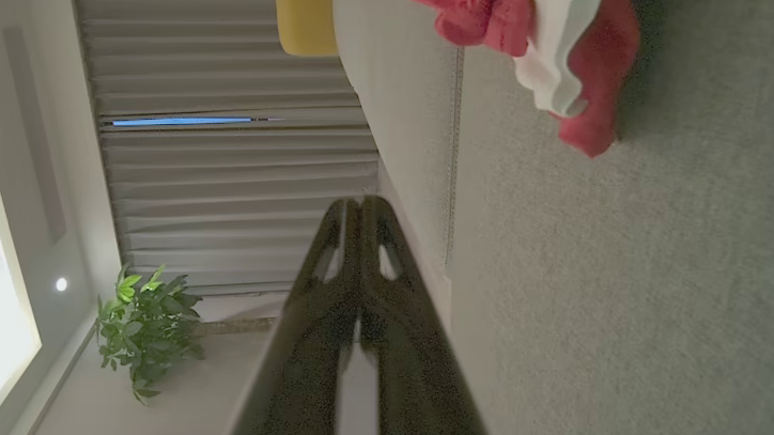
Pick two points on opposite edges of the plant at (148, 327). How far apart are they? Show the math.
True span ≈ 74.1 cm
Opposite edges: (102, 365), (189, 294)
Span in pixels = √((189 - 102)² + (365 - 294)²) = 112 px
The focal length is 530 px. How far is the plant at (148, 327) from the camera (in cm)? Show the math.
Distance = focal length × true span / span in pixels = 530 × 74.1 / 112 = 350.7 cm
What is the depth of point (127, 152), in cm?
382.3
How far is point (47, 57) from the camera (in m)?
3.49
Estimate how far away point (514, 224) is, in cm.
27.5
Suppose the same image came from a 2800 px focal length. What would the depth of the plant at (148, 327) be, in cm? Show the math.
Distance = focal length × true span / span in pixels = 2800 × 74.1 / 112 = 1852.5 cm
